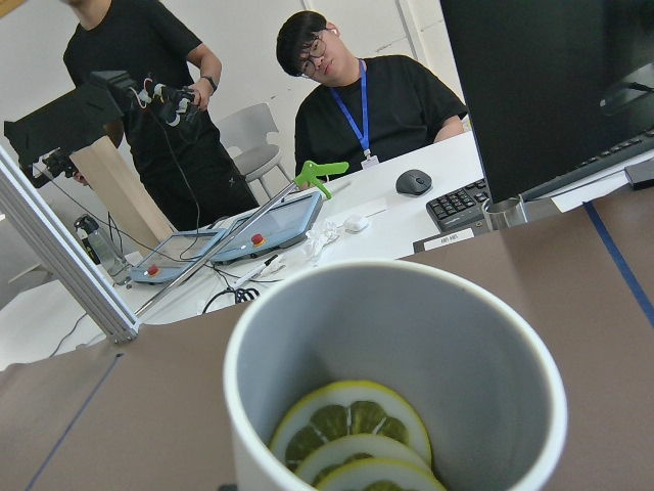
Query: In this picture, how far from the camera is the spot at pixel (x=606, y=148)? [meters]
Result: 0.664 meters.
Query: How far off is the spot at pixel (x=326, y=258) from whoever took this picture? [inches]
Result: 41.1 inches.
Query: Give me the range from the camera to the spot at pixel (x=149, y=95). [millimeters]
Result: 1379 millimeters.
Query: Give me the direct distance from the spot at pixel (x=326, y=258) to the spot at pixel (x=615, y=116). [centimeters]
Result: 60.0 centimeters.
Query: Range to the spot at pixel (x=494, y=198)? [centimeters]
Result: 66.7 centimeters.
